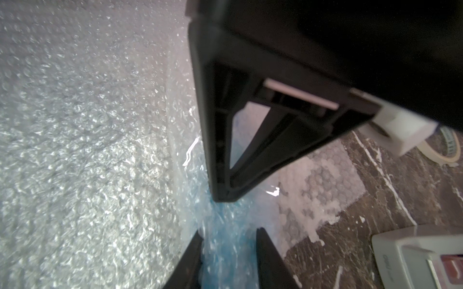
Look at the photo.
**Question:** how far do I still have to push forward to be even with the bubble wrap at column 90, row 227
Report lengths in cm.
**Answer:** Around 2.2 cm forward.

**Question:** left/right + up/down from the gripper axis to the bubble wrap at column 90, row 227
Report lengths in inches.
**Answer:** It's 4.3 in left and 0.8 in down in the gripper's frame.

